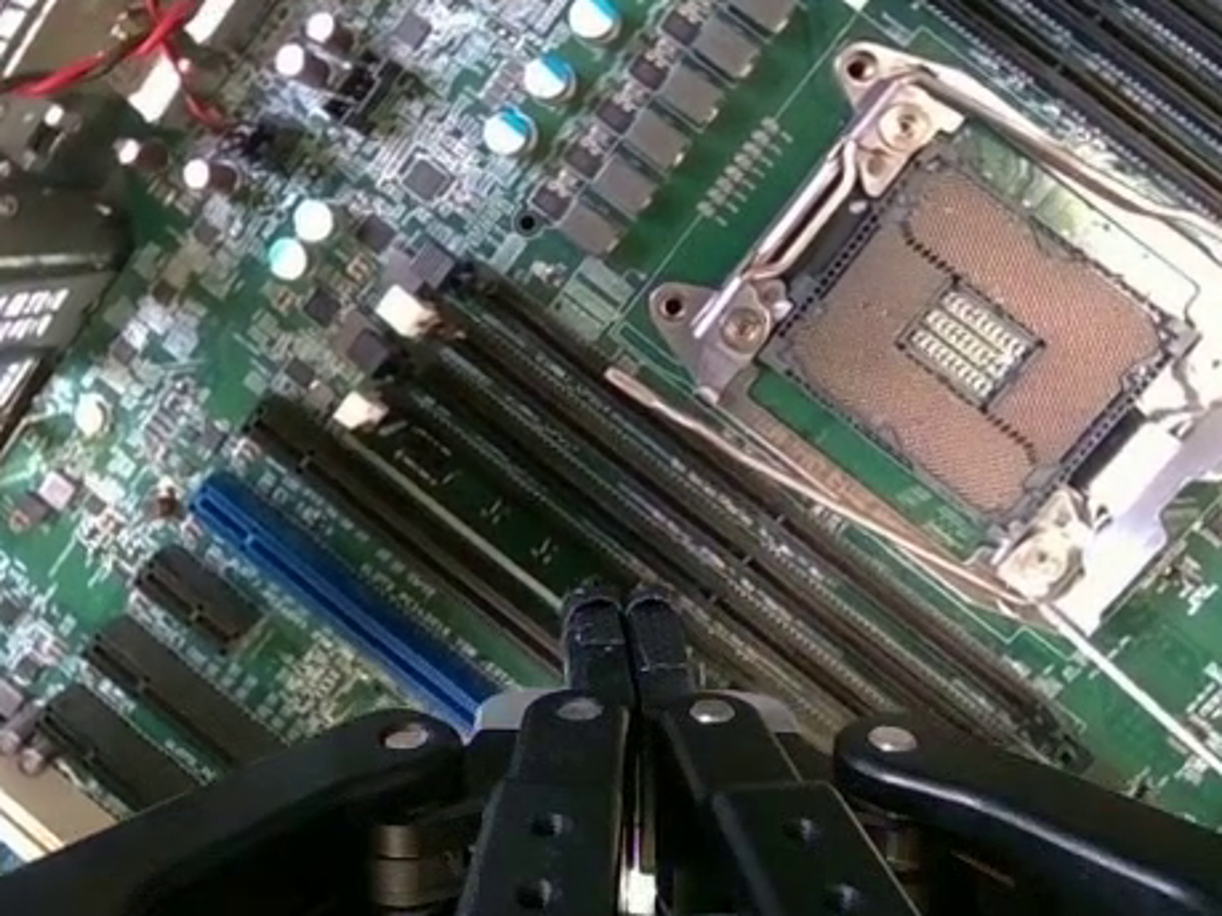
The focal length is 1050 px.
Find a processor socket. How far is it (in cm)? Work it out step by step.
Location: (973, 350)
Opposite edges: (841, 242), (1095, 445)
Size in pixels = √((1095 - 841)² + (445 - 242)²) = 325 px
Real size ≈ 5.9 cm
Depth = focal length × real size / size in pixels = 1050 × 5.9 / 325 = 19.1 cm
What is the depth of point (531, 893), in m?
0.077
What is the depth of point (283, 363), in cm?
21.5
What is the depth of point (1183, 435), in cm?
18.3
